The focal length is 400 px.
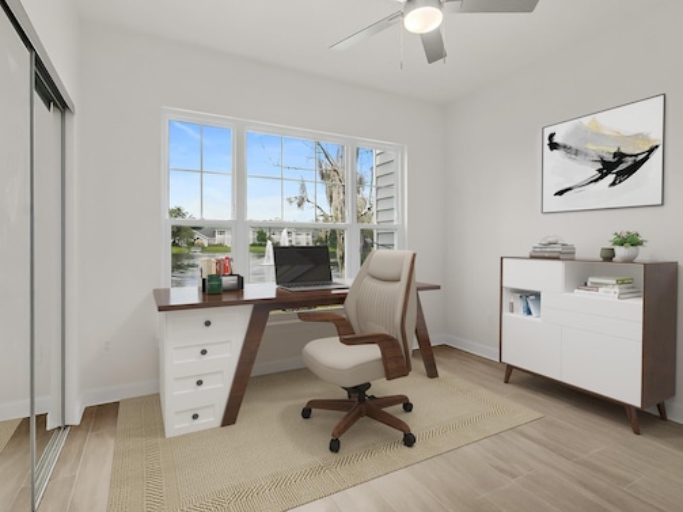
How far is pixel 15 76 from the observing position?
1603 mm

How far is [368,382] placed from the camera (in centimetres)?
244

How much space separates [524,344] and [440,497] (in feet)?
5.53

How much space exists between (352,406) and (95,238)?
2.25 metres

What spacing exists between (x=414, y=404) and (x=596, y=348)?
1.32 meters

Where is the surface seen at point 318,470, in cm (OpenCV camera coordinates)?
(-11, 112, 213)

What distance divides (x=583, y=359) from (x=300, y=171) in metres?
2.93

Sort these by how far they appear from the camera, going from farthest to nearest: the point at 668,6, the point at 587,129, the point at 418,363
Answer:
the point at 418,363, the point at 587,129, the point at 668,6

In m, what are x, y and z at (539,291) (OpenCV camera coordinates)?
(1.58, 0.28, 3.07)

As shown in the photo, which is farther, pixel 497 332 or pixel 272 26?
pixel 497 332

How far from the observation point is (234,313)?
2.66 meters

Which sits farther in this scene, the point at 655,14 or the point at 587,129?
the point at 587,129

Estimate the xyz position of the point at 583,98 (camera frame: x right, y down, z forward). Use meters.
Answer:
(1.98, -1.29, 3.12)

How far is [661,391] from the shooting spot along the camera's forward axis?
2463 mm

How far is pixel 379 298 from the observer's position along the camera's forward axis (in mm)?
2653

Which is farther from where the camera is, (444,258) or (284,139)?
(444,258)

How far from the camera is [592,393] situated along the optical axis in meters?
2.64

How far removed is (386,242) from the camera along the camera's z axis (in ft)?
14.8

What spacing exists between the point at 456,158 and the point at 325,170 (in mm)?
1539

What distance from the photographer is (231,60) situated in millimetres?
3565

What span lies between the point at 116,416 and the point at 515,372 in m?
3.21

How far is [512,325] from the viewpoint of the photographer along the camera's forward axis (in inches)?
128

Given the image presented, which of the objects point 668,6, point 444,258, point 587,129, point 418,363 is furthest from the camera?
point 444,258
